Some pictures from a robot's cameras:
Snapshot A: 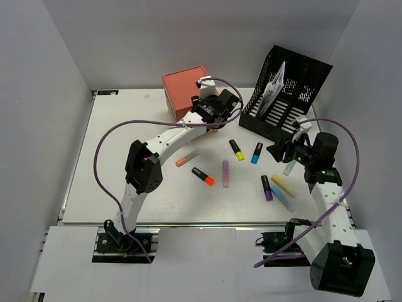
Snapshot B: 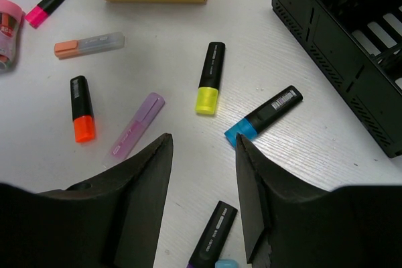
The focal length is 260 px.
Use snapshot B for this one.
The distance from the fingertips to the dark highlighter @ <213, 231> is 7 inches.
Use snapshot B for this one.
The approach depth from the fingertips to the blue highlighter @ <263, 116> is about 5 inches.
